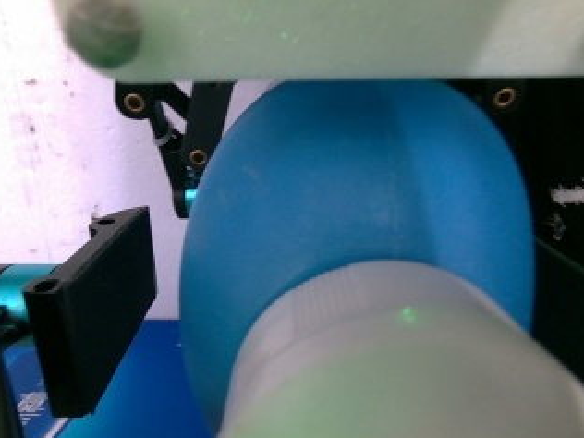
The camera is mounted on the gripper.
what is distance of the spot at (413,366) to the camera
approx. 1.8 inches

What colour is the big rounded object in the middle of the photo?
The big rounded object is blue.

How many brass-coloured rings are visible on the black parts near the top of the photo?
There are three brass-coloured rings visible.

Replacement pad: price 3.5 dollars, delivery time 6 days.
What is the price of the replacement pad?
The replacement pad costs 3.5 dollars.

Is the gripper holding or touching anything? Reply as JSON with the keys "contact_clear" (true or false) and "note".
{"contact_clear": false, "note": "It isn't clear from this view whether the gripper is holding or touching anything."}

